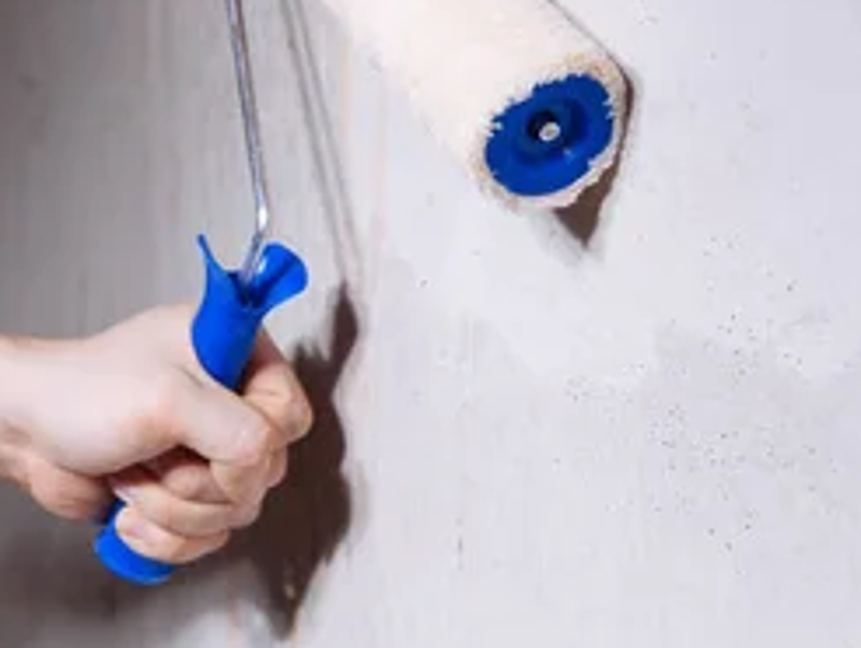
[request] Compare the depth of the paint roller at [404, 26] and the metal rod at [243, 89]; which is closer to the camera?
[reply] The paint roller, it seems.
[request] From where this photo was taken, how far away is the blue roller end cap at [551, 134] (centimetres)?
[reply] The camera is 90.8 centimetres from the blue roller end cap at [551, 134].
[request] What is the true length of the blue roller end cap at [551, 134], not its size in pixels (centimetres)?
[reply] Roughly 4.5 centimetres.
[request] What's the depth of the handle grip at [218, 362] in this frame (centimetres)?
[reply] Looks like 102.3 centimetres.
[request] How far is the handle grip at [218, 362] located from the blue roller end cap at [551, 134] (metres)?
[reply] ~0.177 metres
